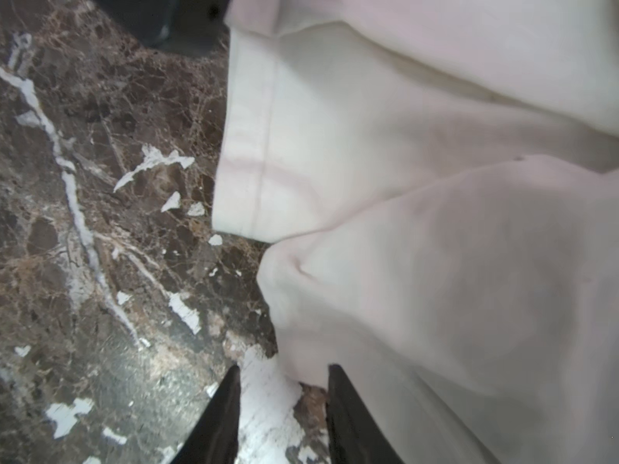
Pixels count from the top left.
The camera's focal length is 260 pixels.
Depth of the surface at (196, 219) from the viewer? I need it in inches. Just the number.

4.9

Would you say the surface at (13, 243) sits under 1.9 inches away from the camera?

No.

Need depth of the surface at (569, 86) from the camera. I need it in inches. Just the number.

5.0

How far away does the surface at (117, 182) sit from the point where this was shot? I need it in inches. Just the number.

4.8

